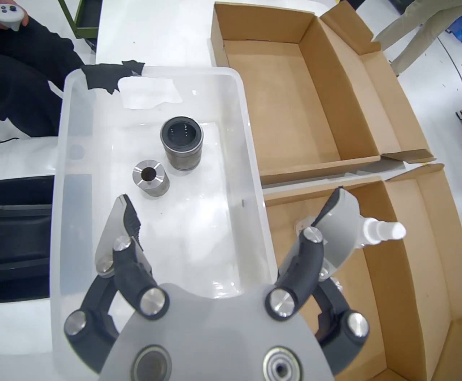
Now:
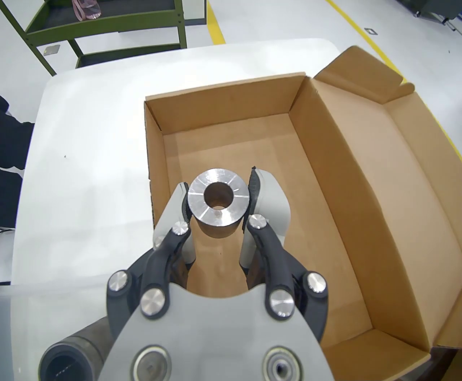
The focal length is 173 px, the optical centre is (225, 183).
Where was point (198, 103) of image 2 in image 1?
[246, 17]
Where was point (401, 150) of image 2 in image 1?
[366, 80]
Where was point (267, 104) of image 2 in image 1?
[287, 32]
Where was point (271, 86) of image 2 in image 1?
[293, 17]
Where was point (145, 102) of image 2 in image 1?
[215, 5]
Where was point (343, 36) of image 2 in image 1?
hidden
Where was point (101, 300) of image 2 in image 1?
hidden
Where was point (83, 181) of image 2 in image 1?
[151, 60]
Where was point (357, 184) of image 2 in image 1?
[339, 77]
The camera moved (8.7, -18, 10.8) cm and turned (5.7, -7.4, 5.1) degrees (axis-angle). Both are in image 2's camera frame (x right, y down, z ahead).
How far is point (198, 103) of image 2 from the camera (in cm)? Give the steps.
Same point in image 1: (246, 17)
Lens distortion: too large to triangulate
Depth ≈ 21.6 cm
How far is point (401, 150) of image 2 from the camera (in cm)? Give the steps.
Same point in image 1: (366, 80)
Lens distortion: too large to triangulate
Depth ≈ 23.5 cm
